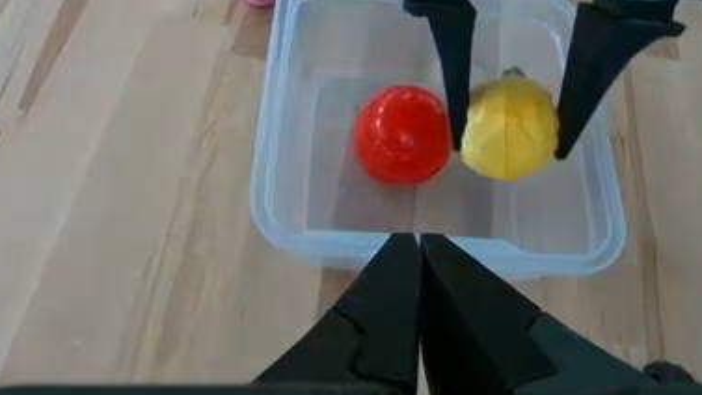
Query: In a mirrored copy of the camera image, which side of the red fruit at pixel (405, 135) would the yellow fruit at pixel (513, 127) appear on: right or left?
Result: Left.
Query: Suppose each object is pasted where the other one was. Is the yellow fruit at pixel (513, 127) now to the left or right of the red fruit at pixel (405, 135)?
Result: Left.
